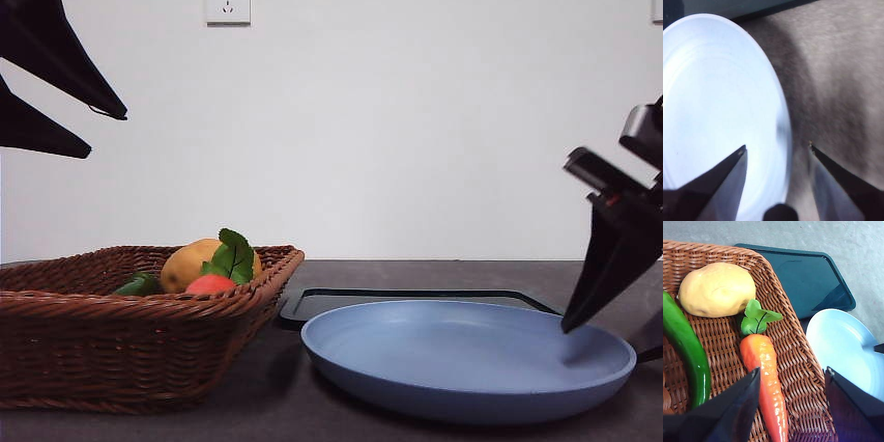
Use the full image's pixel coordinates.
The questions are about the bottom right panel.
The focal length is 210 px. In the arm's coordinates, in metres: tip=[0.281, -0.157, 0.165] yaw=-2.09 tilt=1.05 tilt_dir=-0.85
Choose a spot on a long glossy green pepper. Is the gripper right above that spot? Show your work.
Long glossy green pepper: pixel (681, 343)
Spot straight below the gripper: (727, 420)
Offset right in the image ≈ -0.070 m
Offset up in the image ≈ 0.062 m
Image right, in the arm's axes = (cos(yaw), sin(yaw)) = (cos(-2.09), sin(-2.09)) = (-0.496, -0.868)
Image up, in the arm's axes = (-sin(yaw), cos(yaw)) = (0.868, -0.496)
Move = offset right * image right + offset up * image up = -0.070 * (-0.496, -0.868) + 0.062 * (0.868, -0.496) = (0.089, 0.030) m
Target = tip + move = (0.281, -0.157) + (0.089, 0.030) = (0.370, -0.127) m
Length of the move = sqrt(0.089^2 + 0.030^2) = 0.094 m
Lined up (within 0.02 m)? 0.094 >= 0.02, so no
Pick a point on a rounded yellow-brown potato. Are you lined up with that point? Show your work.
Rounded yellow-brown potato: pixel (717, 289)
Spot straight below the gripper: (727, 420)
Offset right in the image ≈ -0.053 m
Offset up in the image ≈ 0.123 m
Image right, in the arm's axes = (cos(yaw), sin(yaw)) = (cos(-2.09), sin(-2.09)) = (-0.496, -0.868)
Image up, in the arm's axes = (-sin(yaw), cos(yaw)) = (0.868, -0.496)
Move = offset right * image right + offset up * image up = -0.053 * (-0.496, -0.868) + 0.123 * (0.868, -0.496) = (0.133, -0.015) m
Target = tip + move = (0.281, -0.157) + (0.133, -0.015) = (0.414, -0.172) m
Length of the move = sqrt(0.133^2 + (-0.015)^2) = 0.134 m
Lined up (within 0.02 m)? 0.134 >= 0.02, so no
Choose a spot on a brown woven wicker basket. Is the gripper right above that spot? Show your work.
Brown woven wicker basket: pixel (798, 359)
Spot straight below the gripper: (727, 420)
Offset right in the image ≈ 0.068 m
Offset up in the image ≈ 0.073 m
Image right, in the arm's axes = (cos(yaw), sin(yaw)) = (cos(-2.09), sin(-2.09)) = (-0.496, -0.868)
Image up, in the arm's axes = (-sin(yaw), cos(yaw)) = (0.868, -0.496)
Move = offset right * image right + offset up * image up = 0.068 * (-0.496, -0.868) + 0.073 * (0.868, -0.496) = (0.030, -0.095) m
Target = tip + move = (0.281, -0.157) + (0.030, -0.095) = (0.311, -0.252) m
Length of the move = sqrt(0.030^2 + (-0.095)^2) = 0.100 m
Lined up (within 0.02 m)? 0.100 >= 0.02, so no
